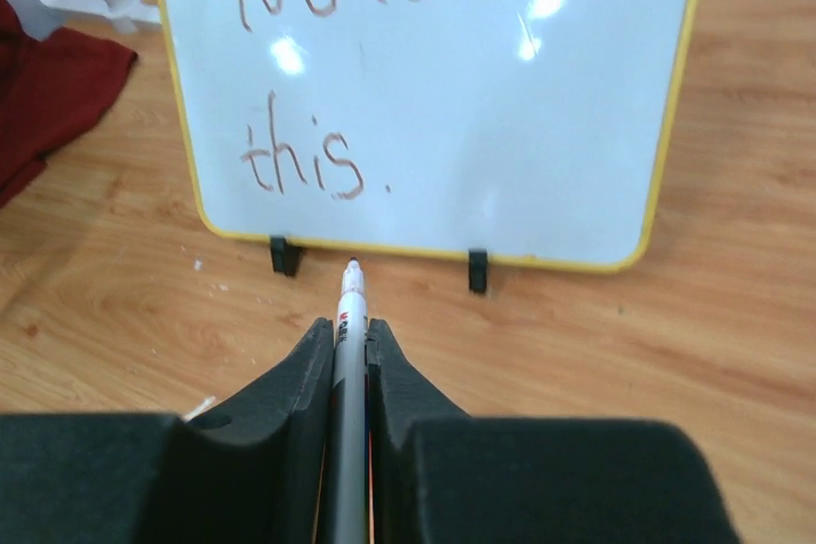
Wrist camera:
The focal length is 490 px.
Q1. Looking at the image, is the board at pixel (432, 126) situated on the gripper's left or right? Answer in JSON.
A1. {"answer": "right"}

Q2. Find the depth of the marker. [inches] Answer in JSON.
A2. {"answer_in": 3.9}

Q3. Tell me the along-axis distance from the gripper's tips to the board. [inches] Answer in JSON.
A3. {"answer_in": 8.0}

